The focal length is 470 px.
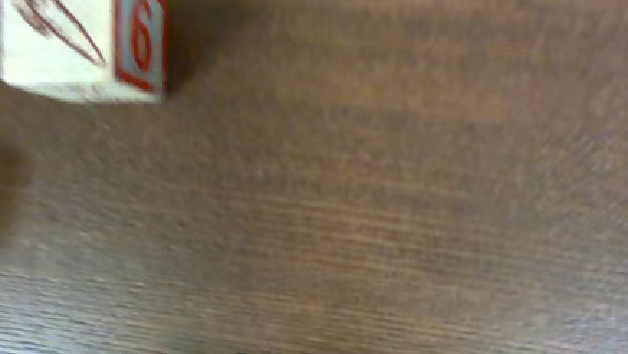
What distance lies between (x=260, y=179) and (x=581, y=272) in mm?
85

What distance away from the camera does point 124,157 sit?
0.135 m

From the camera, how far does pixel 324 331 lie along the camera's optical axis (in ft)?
0.423

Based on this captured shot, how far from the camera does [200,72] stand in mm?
132

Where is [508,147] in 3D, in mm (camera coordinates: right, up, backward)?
(48, 7, -125)

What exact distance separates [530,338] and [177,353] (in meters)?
0.097

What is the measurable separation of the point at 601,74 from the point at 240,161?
0.302ft

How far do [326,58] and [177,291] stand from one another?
79 mm

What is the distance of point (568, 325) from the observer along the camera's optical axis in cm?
12.3

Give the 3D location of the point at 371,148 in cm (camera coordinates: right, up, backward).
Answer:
(1.5, 0.7, -12.8)

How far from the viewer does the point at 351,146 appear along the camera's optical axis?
128mm

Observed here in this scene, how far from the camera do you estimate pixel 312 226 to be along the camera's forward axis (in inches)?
5.09

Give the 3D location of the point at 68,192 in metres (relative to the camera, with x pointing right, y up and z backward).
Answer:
(-0.076, -0.004, -0.136)

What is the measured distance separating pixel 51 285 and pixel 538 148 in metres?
0.145

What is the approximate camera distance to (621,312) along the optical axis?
122mm

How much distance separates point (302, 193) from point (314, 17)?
47 mm

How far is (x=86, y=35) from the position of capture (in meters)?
0.103

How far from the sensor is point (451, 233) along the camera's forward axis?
4.96 inches
